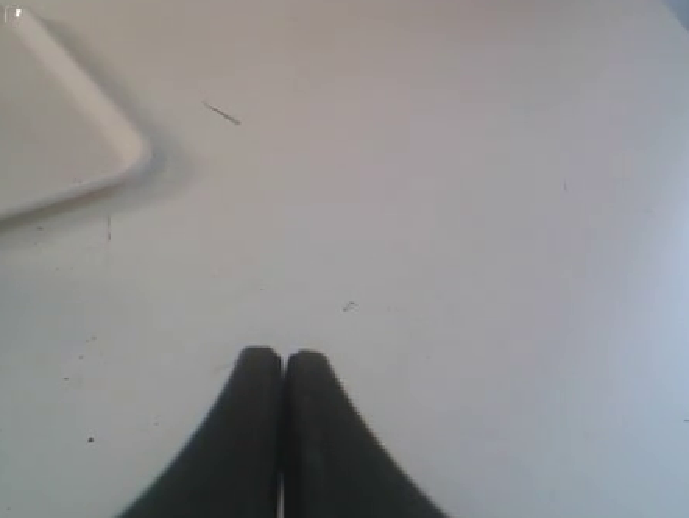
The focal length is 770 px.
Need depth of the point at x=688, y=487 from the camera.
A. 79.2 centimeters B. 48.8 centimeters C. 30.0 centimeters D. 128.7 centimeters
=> C
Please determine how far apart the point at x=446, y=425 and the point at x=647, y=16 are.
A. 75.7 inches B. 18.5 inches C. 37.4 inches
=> B
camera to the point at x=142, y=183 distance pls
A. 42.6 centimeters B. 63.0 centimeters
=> A
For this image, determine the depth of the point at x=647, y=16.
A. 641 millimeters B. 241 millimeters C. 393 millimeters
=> A
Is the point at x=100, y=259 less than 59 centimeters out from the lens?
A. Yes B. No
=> A
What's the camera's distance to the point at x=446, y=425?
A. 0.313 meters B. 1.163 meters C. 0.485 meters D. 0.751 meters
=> A
